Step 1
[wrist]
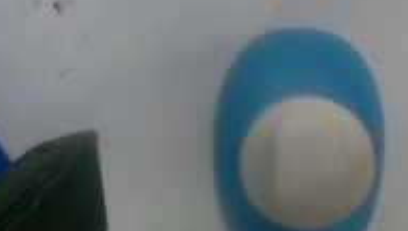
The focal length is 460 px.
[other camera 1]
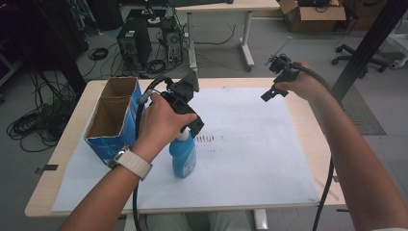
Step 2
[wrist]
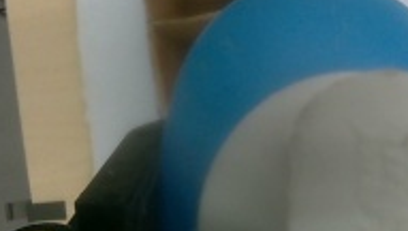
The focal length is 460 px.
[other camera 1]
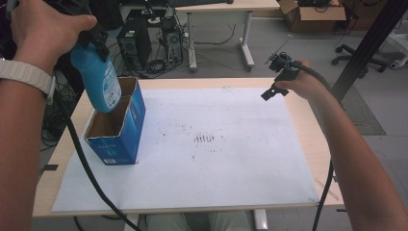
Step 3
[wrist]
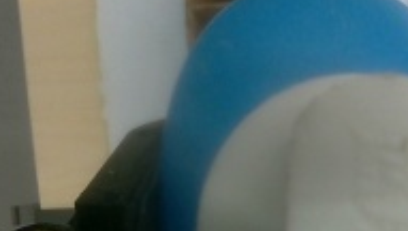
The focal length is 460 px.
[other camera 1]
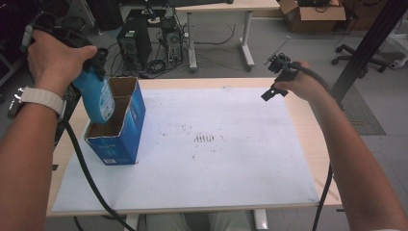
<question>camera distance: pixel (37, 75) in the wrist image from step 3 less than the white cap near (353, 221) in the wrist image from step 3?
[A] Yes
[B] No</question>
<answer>[B]</answer>
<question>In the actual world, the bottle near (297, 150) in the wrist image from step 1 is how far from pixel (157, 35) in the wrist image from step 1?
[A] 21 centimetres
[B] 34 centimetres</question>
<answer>[A]</answer>
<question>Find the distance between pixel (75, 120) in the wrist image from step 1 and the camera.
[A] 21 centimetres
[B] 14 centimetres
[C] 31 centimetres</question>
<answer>[C]</answer>
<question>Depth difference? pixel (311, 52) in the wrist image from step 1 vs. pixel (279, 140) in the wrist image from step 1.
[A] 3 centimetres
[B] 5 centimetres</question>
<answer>[A]</answer>
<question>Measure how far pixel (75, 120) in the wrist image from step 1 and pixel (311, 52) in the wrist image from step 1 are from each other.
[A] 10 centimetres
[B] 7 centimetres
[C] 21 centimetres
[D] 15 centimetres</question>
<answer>[C]</answer>
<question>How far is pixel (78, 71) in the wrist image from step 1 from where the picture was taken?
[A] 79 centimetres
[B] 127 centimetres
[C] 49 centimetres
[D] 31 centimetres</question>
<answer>[D]</answer>
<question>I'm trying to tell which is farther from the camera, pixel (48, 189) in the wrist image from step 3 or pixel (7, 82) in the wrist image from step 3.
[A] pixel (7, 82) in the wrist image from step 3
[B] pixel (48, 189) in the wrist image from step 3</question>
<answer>[A]</answer>
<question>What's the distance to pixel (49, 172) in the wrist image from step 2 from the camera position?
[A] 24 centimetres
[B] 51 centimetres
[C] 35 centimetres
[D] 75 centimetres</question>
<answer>[B]</answer>
